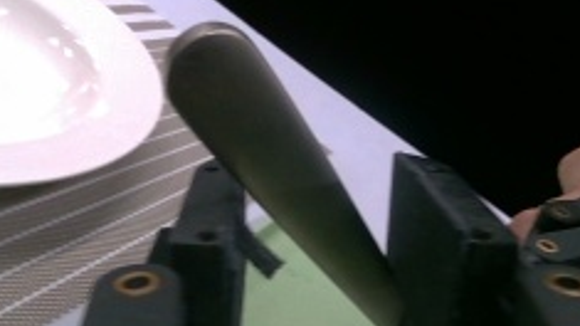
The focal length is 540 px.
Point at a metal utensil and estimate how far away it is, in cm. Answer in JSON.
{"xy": [285, 186], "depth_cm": 8.4}
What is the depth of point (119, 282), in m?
0.073
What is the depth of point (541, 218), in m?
0.154
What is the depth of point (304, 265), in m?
0.276
